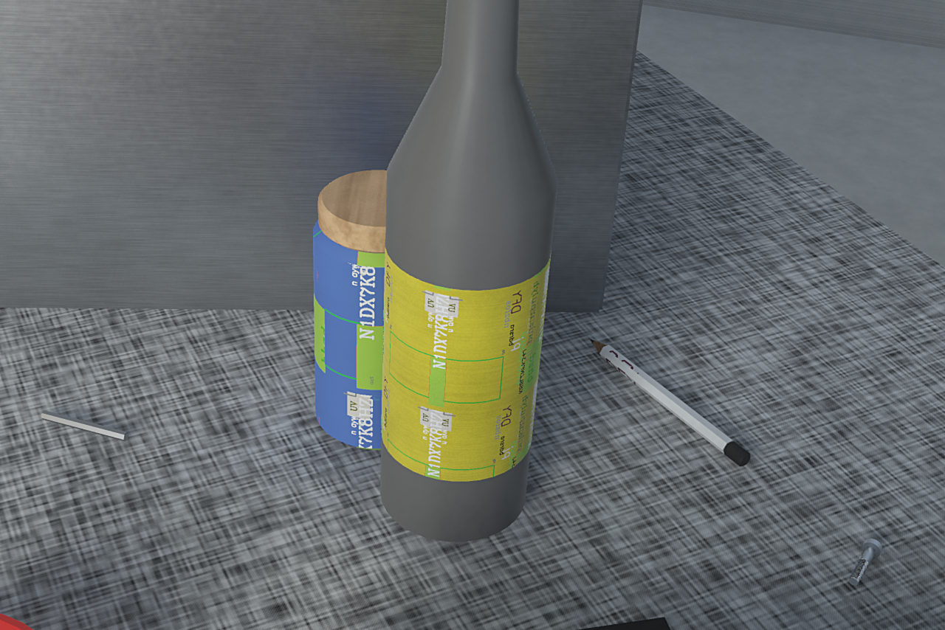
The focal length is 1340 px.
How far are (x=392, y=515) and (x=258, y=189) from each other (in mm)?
218

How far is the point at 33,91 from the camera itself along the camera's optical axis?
735 millimetres

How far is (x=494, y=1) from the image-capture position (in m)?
0.534

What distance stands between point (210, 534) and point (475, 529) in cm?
13.1

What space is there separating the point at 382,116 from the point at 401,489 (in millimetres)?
221

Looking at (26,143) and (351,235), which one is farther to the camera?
(26,143)

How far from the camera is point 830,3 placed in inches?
133.63

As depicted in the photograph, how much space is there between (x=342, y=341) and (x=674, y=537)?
19.5 centimetres

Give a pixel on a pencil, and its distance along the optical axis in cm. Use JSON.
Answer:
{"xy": [674, 404], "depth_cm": 75.8}

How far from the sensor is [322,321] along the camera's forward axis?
0.684m

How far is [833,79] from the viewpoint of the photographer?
3.190 m

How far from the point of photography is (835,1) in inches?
133.40

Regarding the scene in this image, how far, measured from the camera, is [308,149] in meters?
0.766

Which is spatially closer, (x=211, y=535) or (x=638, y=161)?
(x=211, y=535)

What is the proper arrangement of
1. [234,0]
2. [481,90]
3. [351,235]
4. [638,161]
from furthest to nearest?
[638,161] → [234,0] → [351,235] → [481,90]

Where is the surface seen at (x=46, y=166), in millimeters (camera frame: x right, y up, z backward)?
(-241, 84, -761)

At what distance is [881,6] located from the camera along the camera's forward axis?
11.043 ft

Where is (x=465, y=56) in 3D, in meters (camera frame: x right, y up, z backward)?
(-0.003, 0.105, -0.547)
